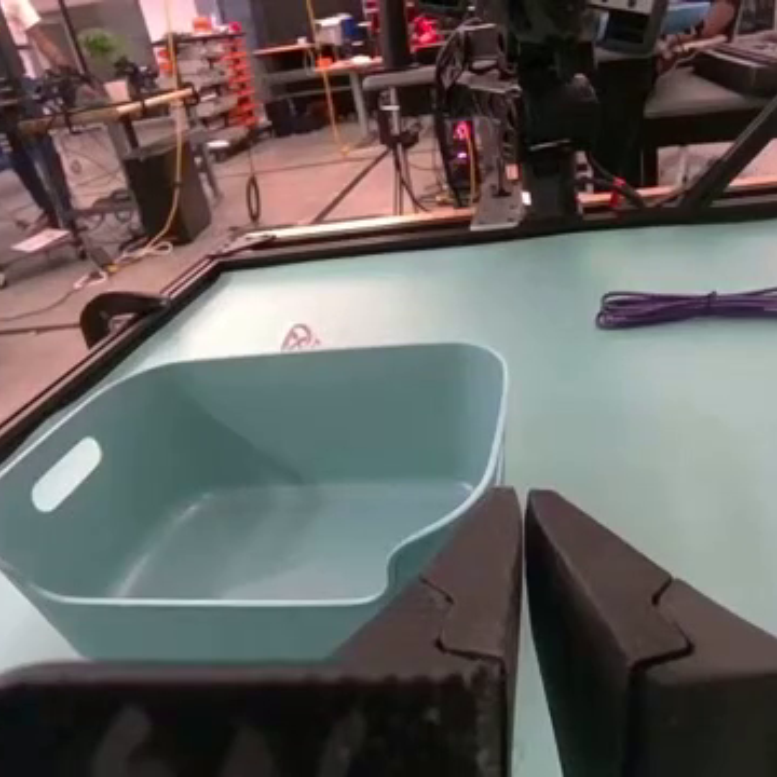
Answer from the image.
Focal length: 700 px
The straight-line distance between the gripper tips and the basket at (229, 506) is 342mm.
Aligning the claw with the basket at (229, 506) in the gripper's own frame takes 148mm to the left and 148mm down.
